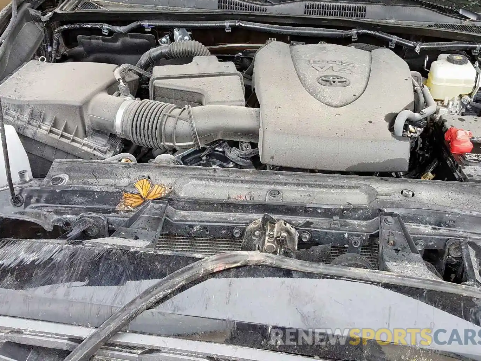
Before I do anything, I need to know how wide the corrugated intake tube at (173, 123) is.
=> 0.11 m.
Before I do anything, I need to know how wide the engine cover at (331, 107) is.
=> 0.38 m.
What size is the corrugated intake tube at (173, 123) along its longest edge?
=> 0.42 m.
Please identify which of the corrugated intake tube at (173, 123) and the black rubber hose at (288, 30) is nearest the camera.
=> The corrugated intake tube.
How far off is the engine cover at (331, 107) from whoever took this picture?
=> 1.23 m.
